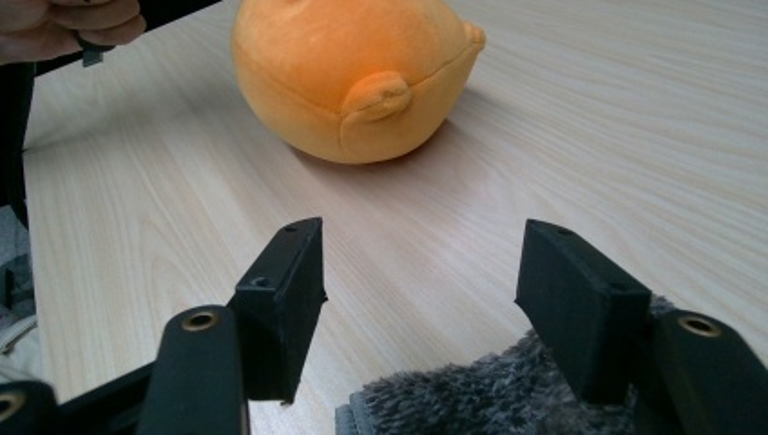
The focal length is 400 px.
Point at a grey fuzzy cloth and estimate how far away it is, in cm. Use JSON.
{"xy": [504, 394], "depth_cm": 12.1}
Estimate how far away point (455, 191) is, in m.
0.227
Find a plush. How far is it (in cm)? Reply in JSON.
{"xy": [354, 67], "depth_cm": 19.0}
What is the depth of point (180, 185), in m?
0.276
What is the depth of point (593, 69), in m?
0.283
